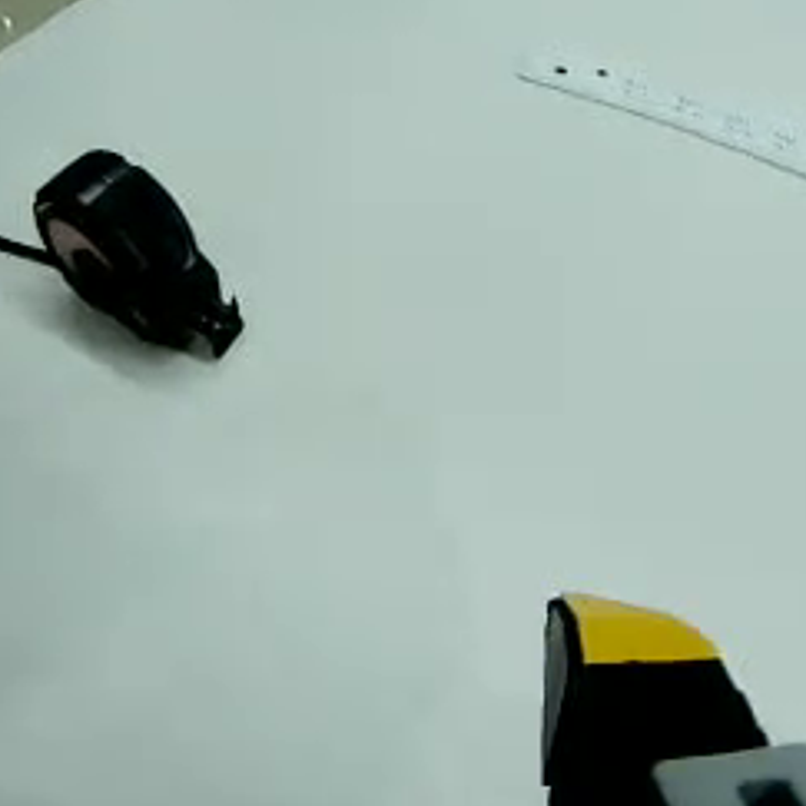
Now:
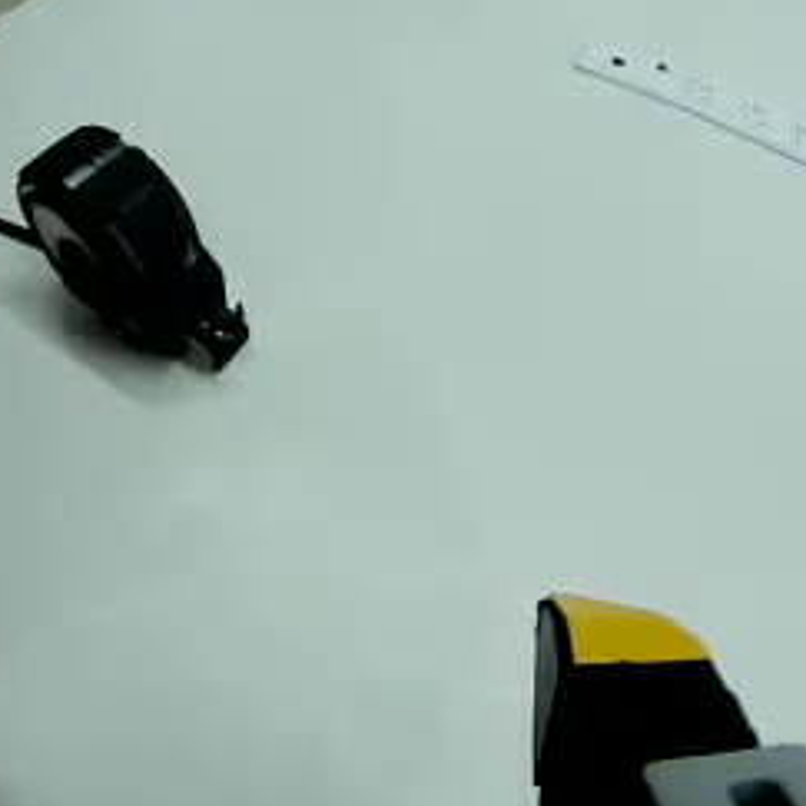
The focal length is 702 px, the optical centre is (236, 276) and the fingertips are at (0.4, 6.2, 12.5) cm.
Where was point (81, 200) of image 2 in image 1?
[93, 213]
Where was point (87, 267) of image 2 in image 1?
[100, 271]
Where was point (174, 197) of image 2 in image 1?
[173, 209]
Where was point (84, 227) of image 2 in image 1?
[97, 235]
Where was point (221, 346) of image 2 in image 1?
[220, 336]
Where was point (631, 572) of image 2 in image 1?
[624, 560]
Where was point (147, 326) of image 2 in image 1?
[154, 320]
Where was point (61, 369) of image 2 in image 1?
[76, 369]
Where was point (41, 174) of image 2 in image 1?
[57, 192]
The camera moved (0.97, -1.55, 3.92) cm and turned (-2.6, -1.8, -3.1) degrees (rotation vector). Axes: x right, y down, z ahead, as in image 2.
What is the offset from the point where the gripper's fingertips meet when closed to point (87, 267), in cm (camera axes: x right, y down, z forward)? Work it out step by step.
Match in image 1: (100, 271)
Lens distortion: small
Corrected for the turn = (100, 271) rotated by (2.6, 1.8, 3.1) degrees = (124, 233)
Parallax in x = 124 − 87 = 37 px
Pixels from centre = 124 − 236 = -112 px
Depth = (focal length × move right − pixels from centre × move ahead) / parallax = (702 × 0.97 − (-112) × 3.92) / 37 = (680.94 − (-439.04)) / 37 = 1119.98 / 37 = 30.3 cm
Right of the camera = (x − centre x) × depth / focal length = (87 − 236) × 30.3 / 702 = -6.4 cm
Down from the camera = (y − centre y) × depth / focal length = (267 − 276) × 30.3 / 702 = -0.4 cm
From the fingertips = (right, down, depth) − fingertips = (-6.4, -0.4, 30.3) − (0.4, 6.2, 12.5) = (-6.8, -6.6, 17.8) cm
Would the fingertips close on that exact spot? no
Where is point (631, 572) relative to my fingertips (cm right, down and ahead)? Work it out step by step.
Match in image 1: (624, 560)
Lens distortion: too large to triangulate
Estimated depth ≈ 21.7 cm
Right of the camera ≈ 14.9 cm
Down from the camera ≈ 11.1 cm
From the fingertips = (right, down, depth) − fingertips = (14.9, 11.1, 21.7) − (0.4, 6.2, 12.5) = (14.5, 4.9, 9.2) cm
Would the fingertips close on that exact spot? no
